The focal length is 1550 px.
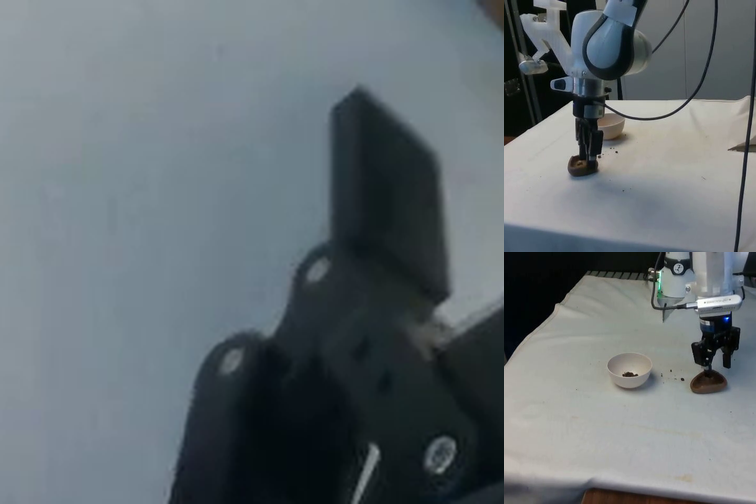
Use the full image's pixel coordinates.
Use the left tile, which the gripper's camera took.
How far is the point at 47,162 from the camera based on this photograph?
0.33m

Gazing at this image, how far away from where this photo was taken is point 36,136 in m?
0.33

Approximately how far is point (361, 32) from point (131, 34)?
1.81 inches

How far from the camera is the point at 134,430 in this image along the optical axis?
0.37m

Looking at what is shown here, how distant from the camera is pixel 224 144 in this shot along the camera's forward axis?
31.6 centimetres

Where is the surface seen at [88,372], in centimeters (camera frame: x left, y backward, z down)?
(3.7, -35.9, 2.8)

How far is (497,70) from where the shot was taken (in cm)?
29.2

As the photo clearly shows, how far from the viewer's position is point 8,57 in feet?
1.04

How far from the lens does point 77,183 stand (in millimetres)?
329

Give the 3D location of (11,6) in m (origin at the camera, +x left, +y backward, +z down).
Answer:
(0.047, -0.309, -0.048)

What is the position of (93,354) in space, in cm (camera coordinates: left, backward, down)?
(3.6, -35.5, 2.3)

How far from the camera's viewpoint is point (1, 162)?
0.33 m

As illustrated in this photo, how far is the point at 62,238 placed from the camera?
33.9cm
